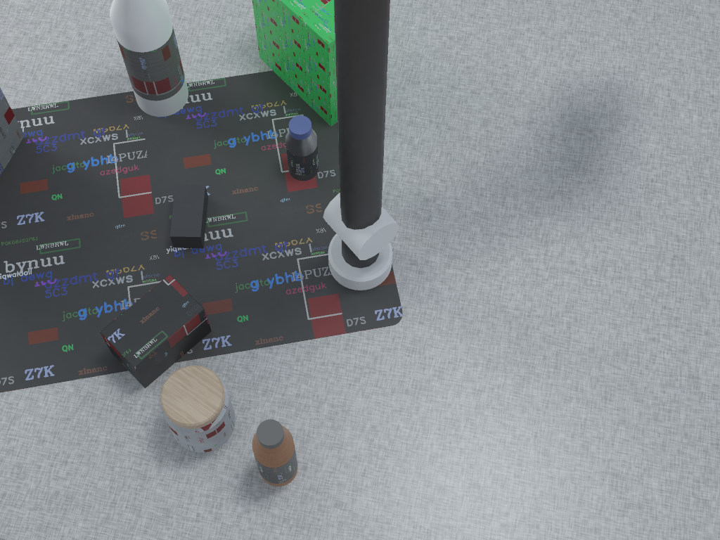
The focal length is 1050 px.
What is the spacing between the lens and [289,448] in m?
1.19

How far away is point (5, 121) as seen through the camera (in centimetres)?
143.1

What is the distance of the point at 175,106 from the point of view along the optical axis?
150.2 cm

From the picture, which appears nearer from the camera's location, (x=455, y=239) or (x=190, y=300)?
(x=190, y=300)

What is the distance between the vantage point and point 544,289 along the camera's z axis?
1.40 metres

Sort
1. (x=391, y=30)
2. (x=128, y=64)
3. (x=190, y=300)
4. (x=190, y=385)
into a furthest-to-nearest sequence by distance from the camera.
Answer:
(x=391, y=30) → (x=128, y=64) → (x=190, y=300) → (x=190, y=385)

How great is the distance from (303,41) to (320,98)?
0.10 meters

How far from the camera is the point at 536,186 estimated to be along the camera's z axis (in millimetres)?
1467

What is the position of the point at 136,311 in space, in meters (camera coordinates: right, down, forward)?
(-0.277, 0.052, 1.297)

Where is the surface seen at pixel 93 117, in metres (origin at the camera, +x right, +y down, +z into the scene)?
(-0.383, -0.219, 1.510)

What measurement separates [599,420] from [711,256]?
0.949ft

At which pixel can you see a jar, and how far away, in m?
(197, 408), 1.212 m

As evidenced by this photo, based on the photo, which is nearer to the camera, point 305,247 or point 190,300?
point 190,300

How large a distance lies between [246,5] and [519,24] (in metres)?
0.42

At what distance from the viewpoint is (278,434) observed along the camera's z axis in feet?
3.79

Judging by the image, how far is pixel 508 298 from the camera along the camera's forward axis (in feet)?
4.57

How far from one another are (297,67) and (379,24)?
551 mm

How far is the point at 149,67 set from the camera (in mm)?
1405
